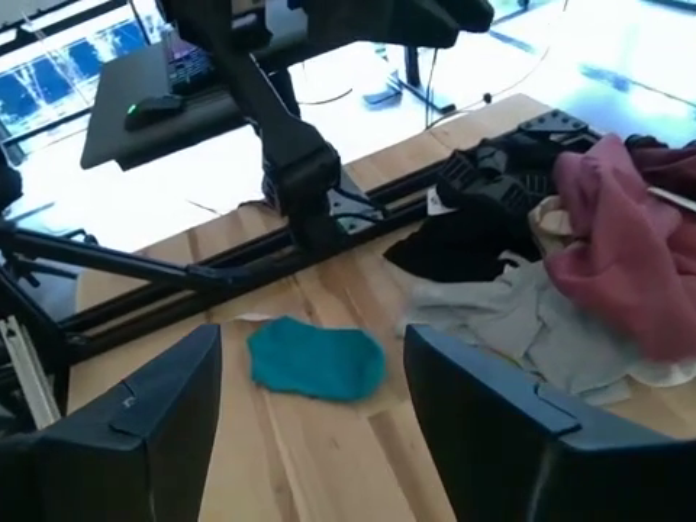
Q: For the maroon garment near column 644, row 268, what's the left/right correction for the gripper?
A: Right 0.269 meters
Q: How far does the hand need to go straight ahead to be even with the cloth near column 509, row 313?
A: About 0.304 meters
Q: How far are you from the teal garment near column 313, row 361? Measure from the fingertips.
A: About 0.397 meters
